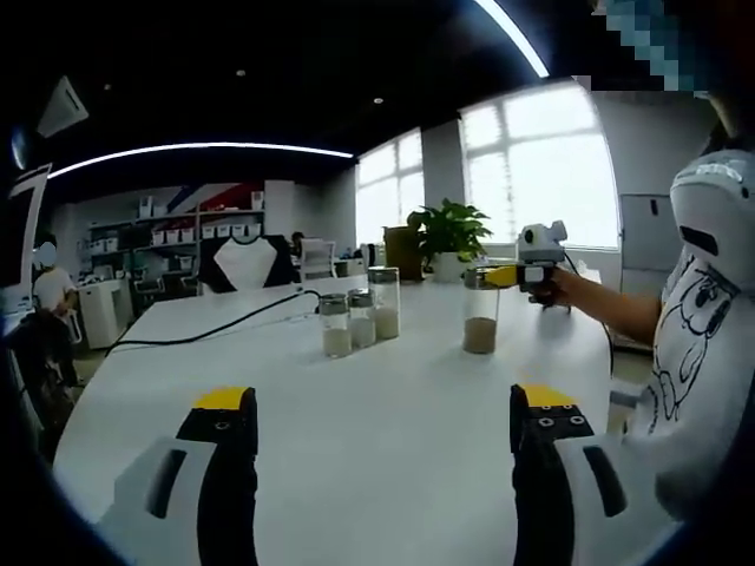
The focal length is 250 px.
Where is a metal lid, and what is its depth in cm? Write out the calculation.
Position in the image: (379, 276)
Edges: (368, 275), (399, 275)
Apparent span = 399 - 368 = 31 px
Real span ≈ 5.3 cm
Depth = focal length × real span / apparent span = 250 × 5.3 / 31 = 42.7 cm
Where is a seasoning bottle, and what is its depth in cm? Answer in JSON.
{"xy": [480, 294], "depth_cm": 33.3}
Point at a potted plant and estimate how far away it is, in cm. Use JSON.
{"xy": [450, 232], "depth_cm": 103.0}
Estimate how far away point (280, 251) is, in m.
1.173
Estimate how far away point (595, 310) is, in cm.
28.8
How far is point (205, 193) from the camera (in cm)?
401.6
